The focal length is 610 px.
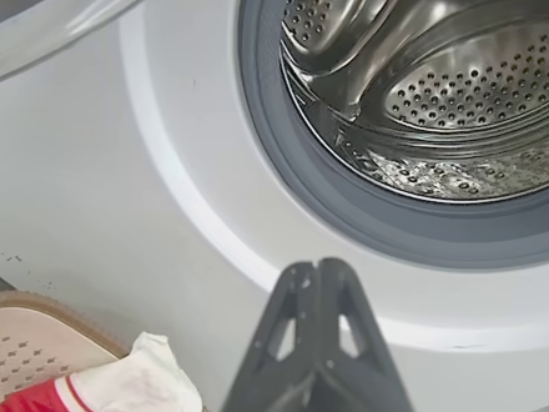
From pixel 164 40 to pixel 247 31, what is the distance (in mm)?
62

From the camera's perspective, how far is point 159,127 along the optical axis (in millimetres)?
486

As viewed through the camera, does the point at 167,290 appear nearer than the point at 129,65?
No

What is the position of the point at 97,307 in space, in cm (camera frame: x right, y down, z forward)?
(-16.7, 9.7, 59.3)

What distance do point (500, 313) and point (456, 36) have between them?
0.415m

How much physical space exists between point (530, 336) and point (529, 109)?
1.350ft

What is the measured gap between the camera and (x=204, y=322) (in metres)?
0.574

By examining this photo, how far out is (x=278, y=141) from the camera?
480 millimetres

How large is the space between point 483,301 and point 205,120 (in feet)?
0.916

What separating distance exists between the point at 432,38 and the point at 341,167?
1.214ft

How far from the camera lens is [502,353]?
0.521m

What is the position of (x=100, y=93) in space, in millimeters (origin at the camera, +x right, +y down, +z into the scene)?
(-126, -82, 464)

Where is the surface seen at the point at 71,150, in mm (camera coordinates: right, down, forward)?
(-158, -43, 498)

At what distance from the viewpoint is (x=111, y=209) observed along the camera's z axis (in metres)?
0.522

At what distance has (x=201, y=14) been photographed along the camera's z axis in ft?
1.432

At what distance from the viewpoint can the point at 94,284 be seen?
576 millimetres

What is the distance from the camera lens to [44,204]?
1.755ft

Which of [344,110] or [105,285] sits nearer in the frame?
[105,285]

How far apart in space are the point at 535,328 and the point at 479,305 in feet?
0.177

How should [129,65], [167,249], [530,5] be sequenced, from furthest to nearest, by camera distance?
[530,5]
[167,249]
[129,65]

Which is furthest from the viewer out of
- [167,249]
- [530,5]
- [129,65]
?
[530,5]

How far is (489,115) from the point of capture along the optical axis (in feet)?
2.736

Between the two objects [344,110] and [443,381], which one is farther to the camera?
[344,110]
